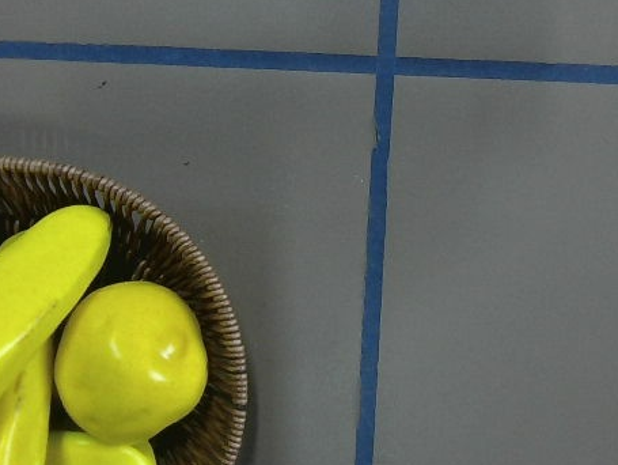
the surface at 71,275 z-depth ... 28.9 cm
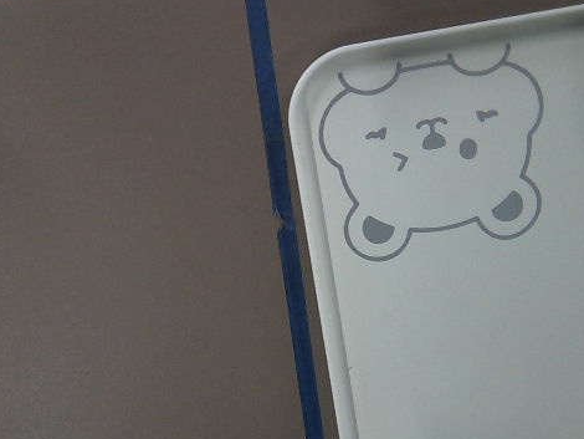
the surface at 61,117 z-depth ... 28.4 cm
